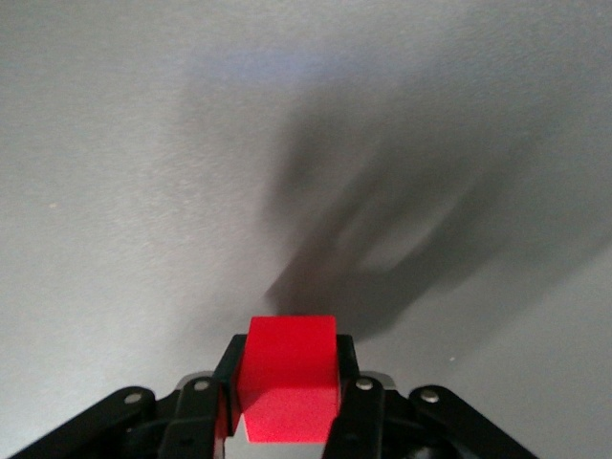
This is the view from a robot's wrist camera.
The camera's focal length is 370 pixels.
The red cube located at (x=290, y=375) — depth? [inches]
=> 5.1in
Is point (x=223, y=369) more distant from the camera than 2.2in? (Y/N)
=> Y
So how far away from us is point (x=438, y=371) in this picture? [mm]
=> 179mm
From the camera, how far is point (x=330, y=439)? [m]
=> 0.085m
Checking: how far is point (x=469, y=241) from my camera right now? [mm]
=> 139mm
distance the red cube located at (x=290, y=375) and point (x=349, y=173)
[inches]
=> 2.9in
